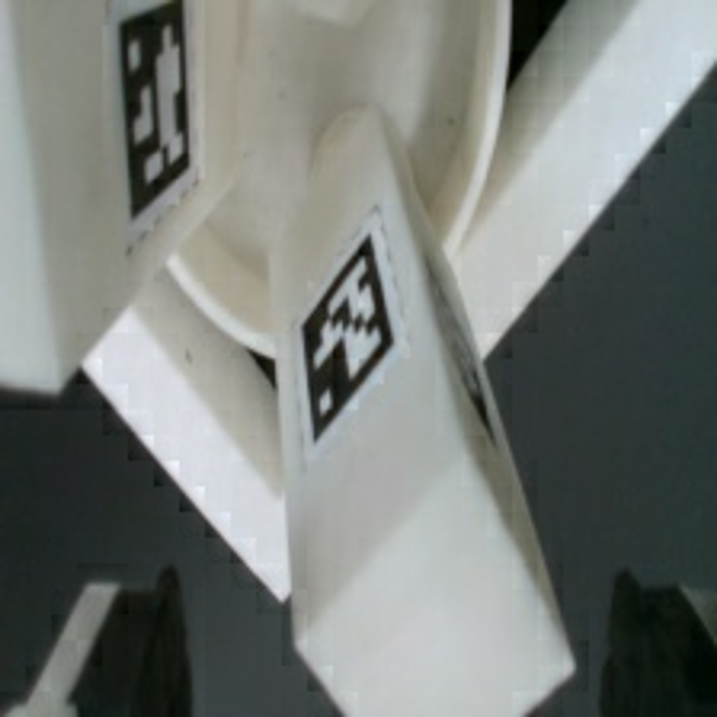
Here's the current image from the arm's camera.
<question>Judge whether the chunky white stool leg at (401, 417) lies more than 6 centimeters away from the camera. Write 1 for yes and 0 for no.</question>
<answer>1</answer>
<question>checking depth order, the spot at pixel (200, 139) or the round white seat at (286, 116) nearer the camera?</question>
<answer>The spot at pixel (200, 139)</answer>
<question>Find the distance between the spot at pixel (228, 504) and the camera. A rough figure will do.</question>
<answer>Approximately 16 centimeters</answer>
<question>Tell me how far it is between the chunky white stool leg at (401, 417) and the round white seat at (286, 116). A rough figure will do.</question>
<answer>Approximately 8 centimeters</answer>
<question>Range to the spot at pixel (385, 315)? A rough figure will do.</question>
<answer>Approximately 10 centimeters</answer>
